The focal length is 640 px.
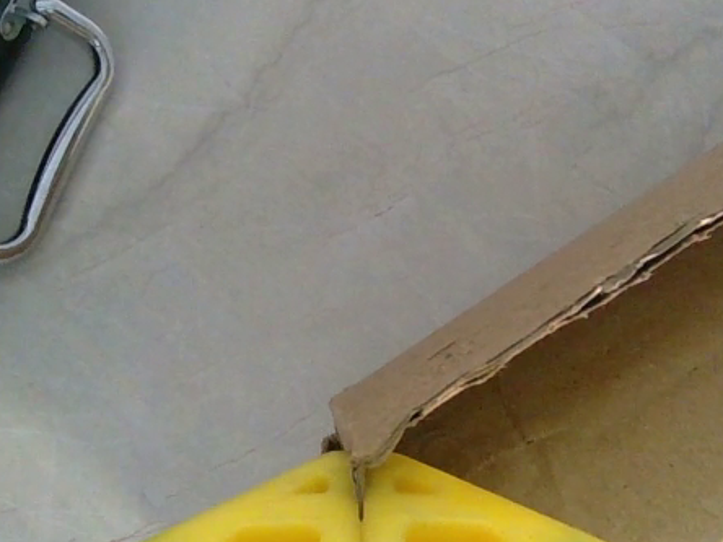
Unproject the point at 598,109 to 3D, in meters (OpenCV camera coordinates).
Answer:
(0.099, -0.067, 0.264)

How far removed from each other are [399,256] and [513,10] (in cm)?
12.3

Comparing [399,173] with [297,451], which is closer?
[297,451]

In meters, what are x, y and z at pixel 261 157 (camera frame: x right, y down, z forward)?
(-0.040, -0.046, 0.256)

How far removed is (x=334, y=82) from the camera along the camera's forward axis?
0.265 metres

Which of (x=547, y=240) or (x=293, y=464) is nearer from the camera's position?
(x=293, y=464)

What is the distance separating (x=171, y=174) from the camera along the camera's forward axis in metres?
0.253

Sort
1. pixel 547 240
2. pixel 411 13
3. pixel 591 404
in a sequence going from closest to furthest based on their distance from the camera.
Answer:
pixel 591 404, pixel 547 240, pixel 411 13

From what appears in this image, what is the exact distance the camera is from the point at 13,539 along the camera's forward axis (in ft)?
0.726

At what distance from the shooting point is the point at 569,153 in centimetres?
26.0

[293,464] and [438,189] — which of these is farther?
[438,189]

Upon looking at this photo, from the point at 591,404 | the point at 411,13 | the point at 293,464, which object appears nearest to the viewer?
the point at 591,404

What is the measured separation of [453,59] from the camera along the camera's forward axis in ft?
0.880

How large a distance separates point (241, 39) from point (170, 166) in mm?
64

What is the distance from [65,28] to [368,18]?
4.83 inches

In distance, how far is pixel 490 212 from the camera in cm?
25.3

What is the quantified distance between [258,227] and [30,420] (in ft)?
0.355

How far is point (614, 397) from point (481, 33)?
0.527 ft

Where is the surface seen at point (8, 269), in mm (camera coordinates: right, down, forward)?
(-135, -1, 243)

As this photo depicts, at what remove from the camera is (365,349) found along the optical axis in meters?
0.239

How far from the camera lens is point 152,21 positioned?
0.269 m

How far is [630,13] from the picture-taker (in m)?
0.276

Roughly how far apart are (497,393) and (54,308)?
16.5cm
